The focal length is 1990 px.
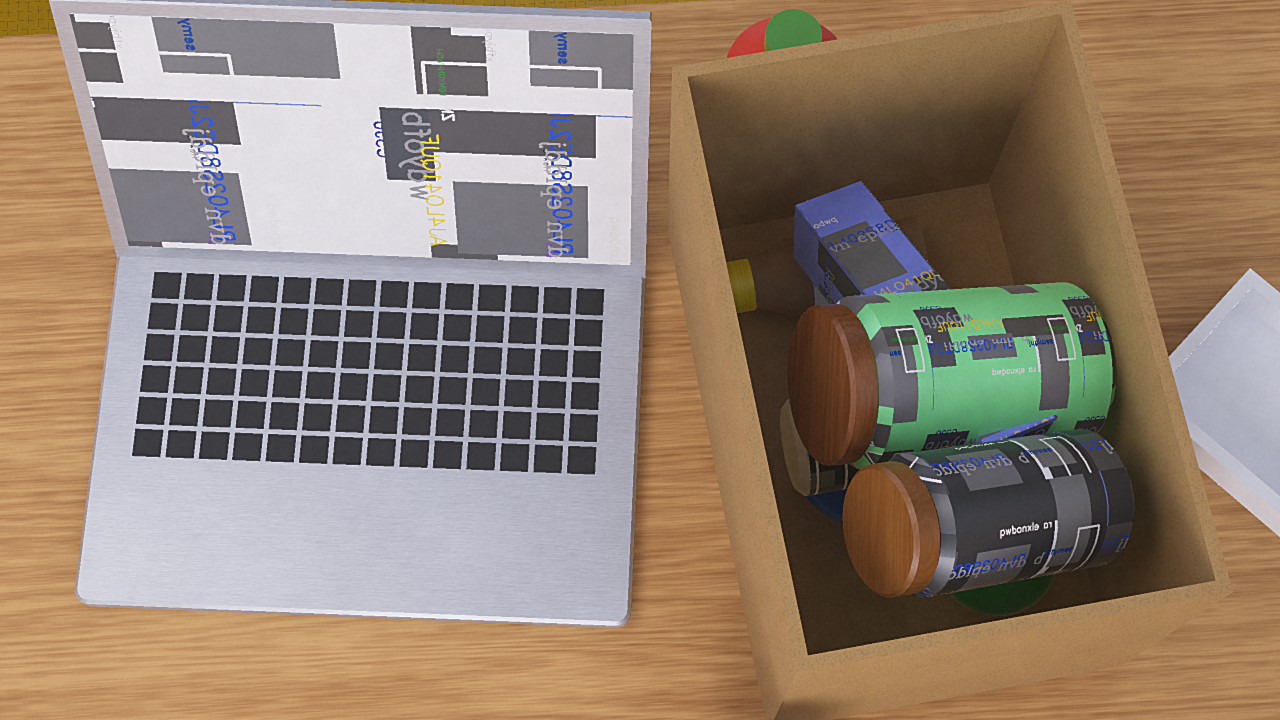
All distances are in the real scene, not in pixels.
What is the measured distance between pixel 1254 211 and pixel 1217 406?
0.126 m

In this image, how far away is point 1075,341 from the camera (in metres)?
0.971

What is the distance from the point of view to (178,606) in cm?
110.2

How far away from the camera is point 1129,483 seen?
37.00 inches

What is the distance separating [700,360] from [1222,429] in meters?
0.305

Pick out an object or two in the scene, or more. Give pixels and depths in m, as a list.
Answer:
- laptop (366, 307): 1.153 m

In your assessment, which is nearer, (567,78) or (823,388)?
(823,388)

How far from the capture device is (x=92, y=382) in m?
1.152

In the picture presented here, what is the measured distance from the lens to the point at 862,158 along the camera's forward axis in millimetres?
1111

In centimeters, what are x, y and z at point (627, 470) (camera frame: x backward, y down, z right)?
(-112.3, 6.3, -0.7)

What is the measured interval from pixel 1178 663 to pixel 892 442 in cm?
26.8

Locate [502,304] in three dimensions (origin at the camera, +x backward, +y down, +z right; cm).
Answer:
(-115.2, -3.2, -8.0)

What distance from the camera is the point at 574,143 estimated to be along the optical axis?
1081mm

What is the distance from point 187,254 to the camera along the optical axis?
1.160 m

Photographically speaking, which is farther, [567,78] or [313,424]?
[313,424]

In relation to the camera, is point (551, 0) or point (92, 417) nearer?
point (92, 417)

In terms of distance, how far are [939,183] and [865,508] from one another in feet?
1.024

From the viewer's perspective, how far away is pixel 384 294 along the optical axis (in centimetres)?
115.4
